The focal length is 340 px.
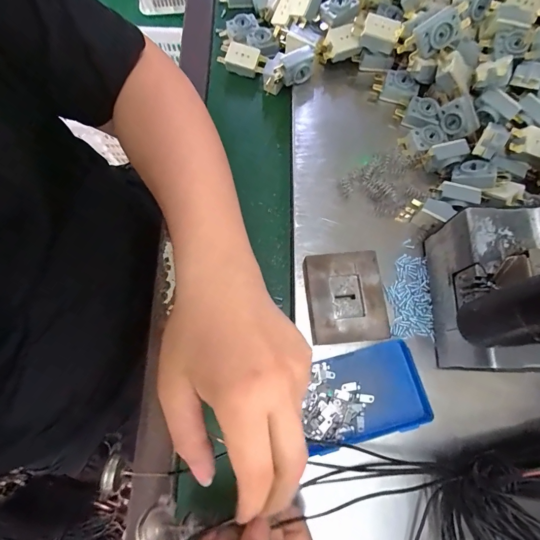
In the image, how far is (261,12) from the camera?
42.7cm

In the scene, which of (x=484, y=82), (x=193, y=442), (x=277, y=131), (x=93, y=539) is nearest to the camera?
(x=193, y=442)

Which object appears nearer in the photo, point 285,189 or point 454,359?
point 454,359

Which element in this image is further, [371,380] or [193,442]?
[371,380]

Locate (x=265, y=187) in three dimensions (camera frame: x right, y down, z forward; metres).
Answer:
(-0.005, -0.092, 0.374)

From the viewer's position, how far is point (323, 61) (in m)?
0.39

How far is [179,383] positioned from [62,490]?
0.84m

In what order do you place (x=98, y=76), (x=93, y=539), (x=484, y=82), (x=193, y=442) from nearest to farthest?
(x=193, y=442) < (x=98, y=76) < (x=484, y=82) < (x=93, y=539)

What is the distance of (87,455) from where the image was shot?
40.3 cm

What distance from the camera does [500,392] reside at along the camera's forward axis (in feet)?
1.27

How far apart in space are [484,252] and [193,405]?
22.7cm

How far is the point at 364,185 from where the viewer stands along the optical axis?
0.34 m

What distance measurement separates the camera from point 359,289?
0.29m

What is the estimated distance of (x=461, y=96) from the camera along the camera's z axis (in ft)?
1.07

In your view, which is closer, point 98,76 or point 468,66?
point 98,76

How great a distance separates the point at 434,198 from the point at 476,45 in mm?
156

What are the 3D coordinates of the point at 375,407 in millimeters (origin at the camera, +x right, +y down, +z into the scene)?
(90, 118, 288)

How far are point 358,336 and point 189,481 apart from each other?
0.20 meters

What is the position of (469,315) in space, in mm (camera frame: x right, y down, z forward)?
(128, 29, 216)

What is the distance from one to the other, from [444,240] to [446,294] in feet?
0.15

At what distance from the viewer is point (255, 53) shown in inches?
15.66

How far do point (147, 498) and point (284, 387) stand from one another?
0.670ft

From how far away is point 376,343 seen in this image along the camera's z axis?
302 millimetres
